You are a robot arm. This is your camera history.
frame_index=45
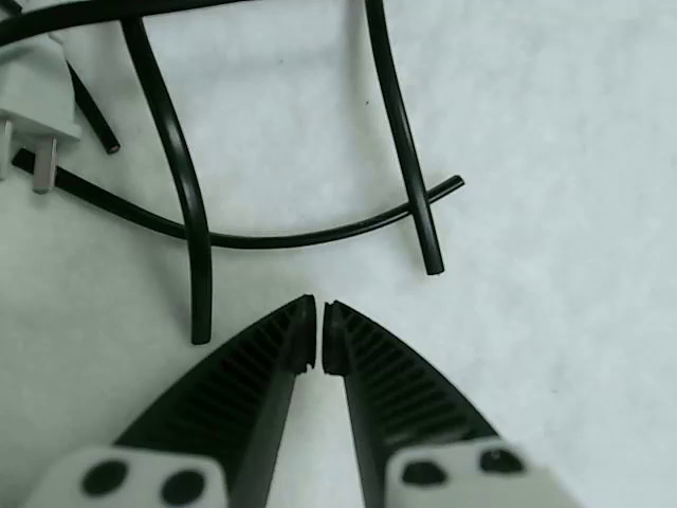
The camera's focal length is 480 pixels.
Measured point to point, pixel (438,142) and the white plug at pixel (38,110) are 10.4 centimeters apart.
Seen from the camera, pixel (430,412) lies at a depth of 9.1 centimeters.
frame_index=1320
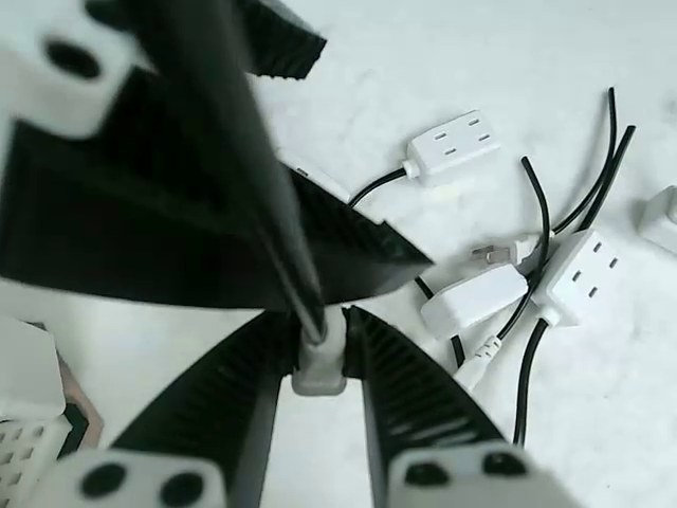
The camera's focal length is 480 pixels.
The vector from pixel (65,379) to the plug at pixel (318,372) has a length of 17.4 centimeters.
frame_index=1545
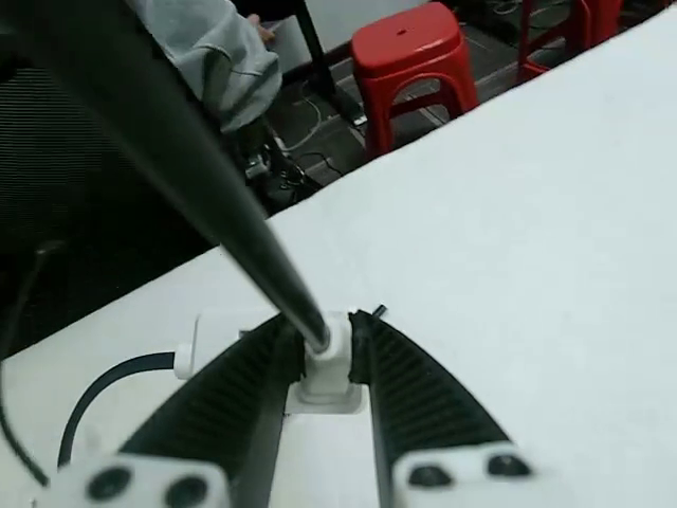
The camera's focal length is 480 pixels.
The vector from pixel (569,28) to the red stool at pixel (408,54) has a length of 53.2 centimeters.
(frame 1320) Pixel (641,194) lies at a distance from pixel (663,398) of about 12.2 centimeters.
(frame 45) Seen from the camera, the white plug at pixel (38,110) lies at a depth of 11.5 centimeters.
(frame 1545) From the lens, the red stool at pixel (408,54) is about 103.0 centimeters away.
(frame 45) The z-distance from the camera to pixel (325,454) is 12.9 centimeters.
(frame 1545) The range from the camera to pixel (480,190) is 34.6 centimeters.
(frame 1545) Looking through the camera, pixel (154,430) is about 8.6 centimeters away.
